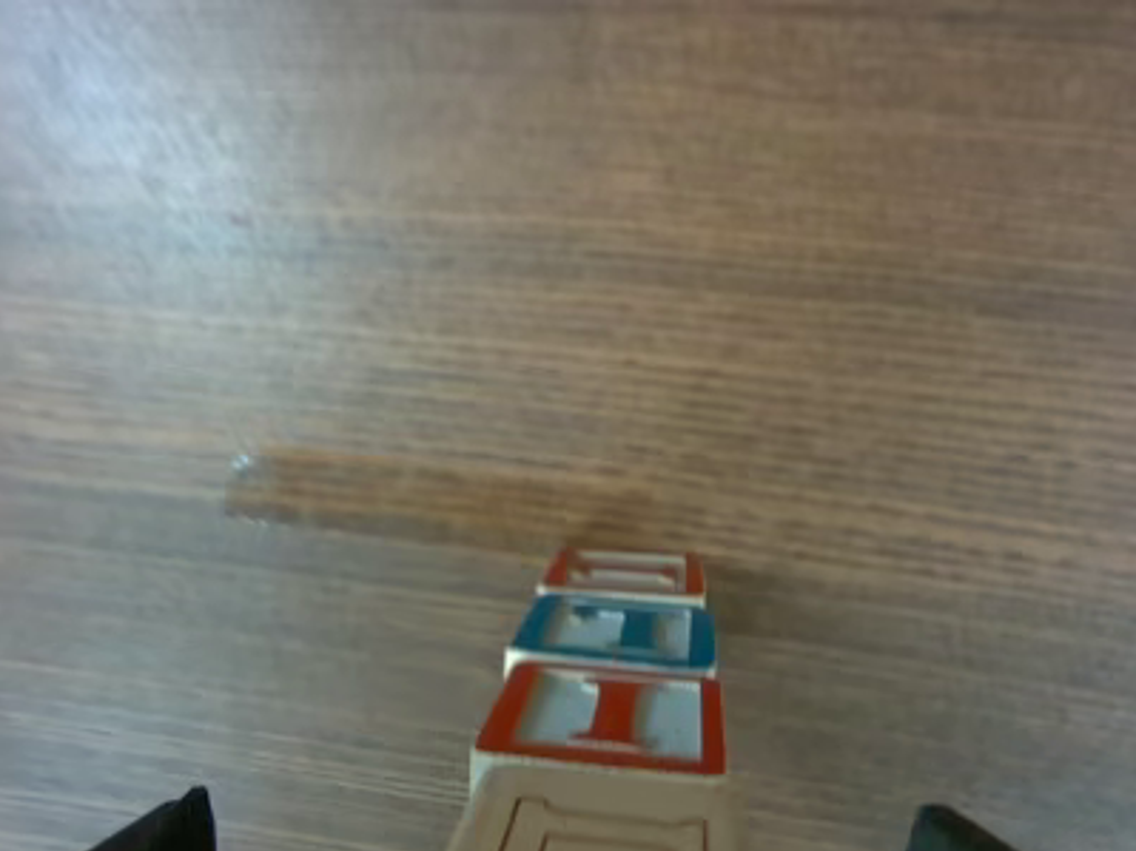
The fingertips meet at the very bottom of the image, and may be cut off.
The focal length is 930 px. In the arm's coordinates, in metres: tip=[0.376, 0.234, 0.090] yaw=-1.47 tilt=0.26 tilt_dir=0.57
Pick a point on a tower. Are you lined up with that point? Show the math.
Tower: pixel (596, 747)
Spot straight below the gripper: (555, 849)
Offset right in the image ≈ 0.002 m
Offset up in the image ≈ 0.004 m
Image right, in the arm's axes = (cos(yaw), sin(yaw)) = (cos(-1.47), sin(-1.47)) = (0.101, -0.995)
Image up, in the arm's axes = (-sin(yaw), cos(yaw)) = (0.995, 0.101)
Move = offset right × image right + offset up × image up = 0.002 × (0.101, -0.995) + 0.004 × (0.995, 0.101) = (0.004, -0.002) m
Goal = tip + move = (0.376, 0.234) + (0.004, -0.002) = (0.380, 0.232) m
Length of the move = √(0.004² + (-0.002)²) = 0.004 m
Lined up (within 0.02 m)? 0.004 < 0.02, so yes
